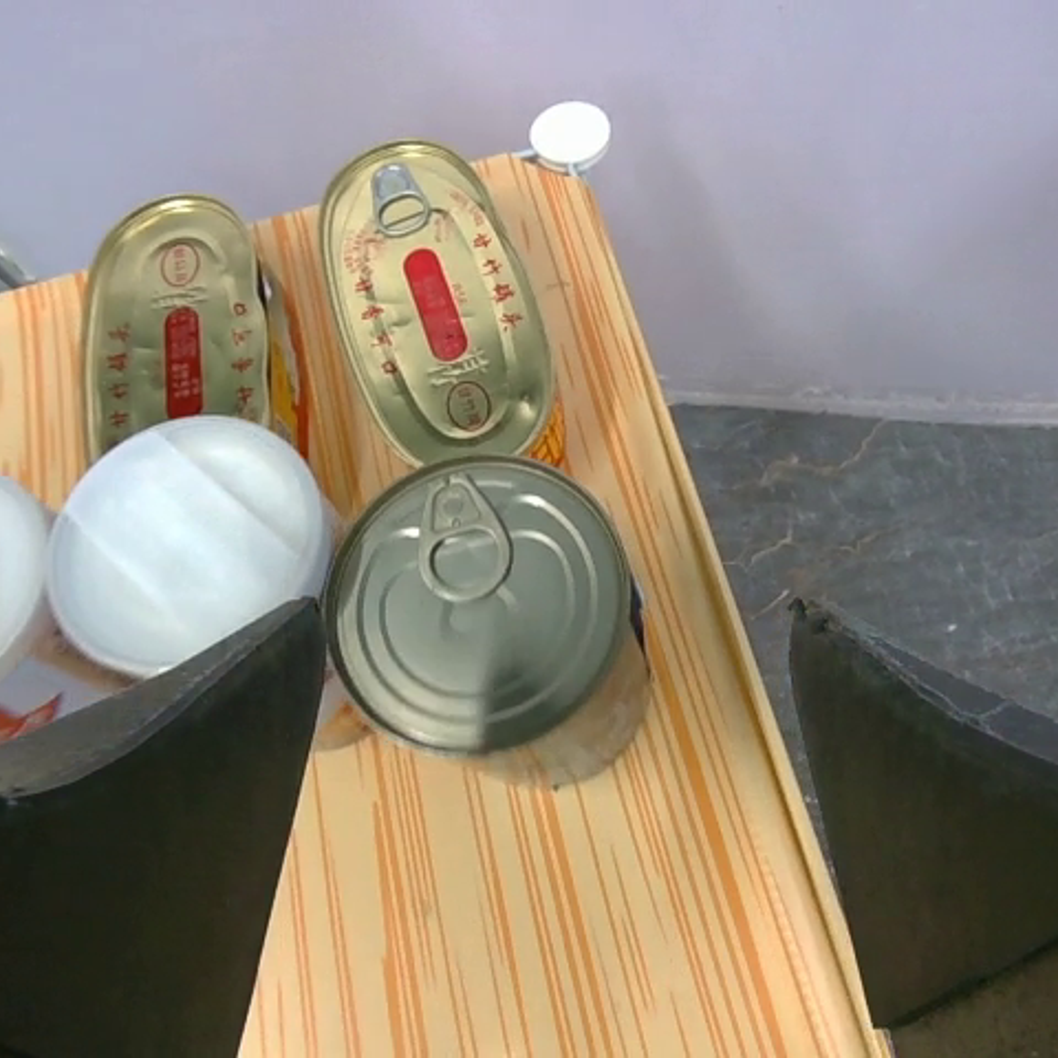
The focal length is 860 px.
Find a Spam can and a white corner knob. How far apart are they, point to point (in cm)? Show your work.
Spam can: pixel (190, 325), depth ≈ 32.2 cm
White corner knob: pixel (571, 133), depth ≈ 37.7 cm
Offset across the image ≈ 17.4 cm
Depth offset = 37.7 − 32.2 = 5.5 cm
Distance = √(offset across the image² + depth offset²) = √(17.4² + 5.5²) = 18.2 cm
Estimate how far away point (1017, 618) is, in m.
0.573
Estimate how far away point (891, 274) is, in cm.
53.5
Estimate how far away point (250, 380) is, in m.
0.311
